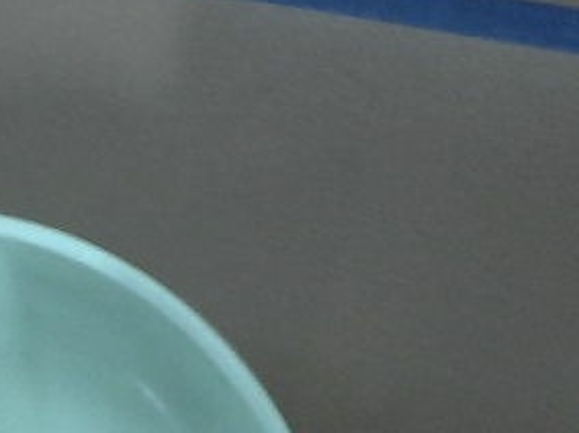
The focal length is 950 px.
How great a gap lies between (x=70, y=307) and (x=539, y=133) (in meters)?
0.105

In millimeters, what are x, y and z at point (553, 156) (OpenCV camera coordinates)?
(57, -13, 205)

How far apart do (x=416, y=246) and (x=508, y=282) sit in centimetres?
2.1

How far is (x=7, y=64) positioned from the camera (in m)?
0.207

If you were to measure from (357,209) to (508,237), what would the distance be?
33mm

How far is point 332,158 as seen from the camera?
20.6 centimetres

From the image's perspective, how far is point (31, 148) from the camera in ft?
0.679

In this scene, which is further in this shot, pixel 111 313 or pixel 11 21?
pixel 11 21

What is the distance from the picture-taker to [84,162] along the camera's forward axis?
207 millimetres

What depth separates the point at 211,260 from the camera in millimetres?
207

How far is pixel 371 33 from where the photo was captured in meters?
0.206

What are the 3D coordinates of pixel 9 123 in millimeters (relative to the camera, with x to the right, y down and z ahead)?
(-62, -21, 207)

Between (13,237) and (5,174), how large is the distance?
0.144ft

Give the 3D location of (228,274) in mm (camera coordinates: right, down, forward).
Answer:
(-13, 12, 207)

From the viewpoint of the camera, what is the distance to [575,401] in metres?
0.206

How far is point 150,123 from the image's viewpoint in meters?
0.207

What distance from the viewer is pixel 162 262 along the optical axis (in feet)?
0.679

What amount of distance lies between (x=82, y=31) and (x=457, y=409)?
0.115 metres

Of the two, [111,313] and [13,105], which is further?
[13,105]

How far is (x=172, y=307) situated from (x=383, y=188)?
0.057m
